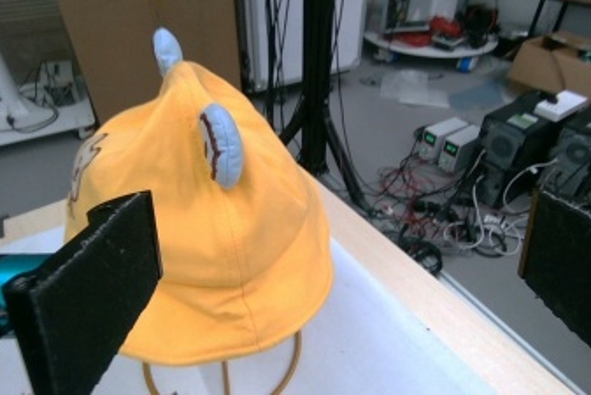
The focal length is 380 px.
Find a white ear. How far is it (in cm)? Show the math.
Pixel: (221, 137)
Edges: (214, 103), (231, 186)
Apparent size = √((231 − 214)² + (186 − 103)²) = 85 px
True size ≈ 4.1 cm
Depth = focal length × true size / apparent size = 380 × 4.1 / 85 = 18.3 cm
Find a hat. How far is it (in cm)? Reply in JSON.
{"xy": [190, 146], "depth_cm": 20.6}
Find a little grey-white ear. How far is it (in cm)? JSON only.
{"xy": [167, 50], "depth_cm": 25.6}
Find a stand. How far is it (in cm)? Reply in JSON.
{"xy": [313, 118], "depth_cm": 149.7}
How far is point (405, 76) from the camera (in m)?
2.532
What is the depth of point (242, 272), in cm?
20.9
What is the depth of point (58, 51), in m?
2.171
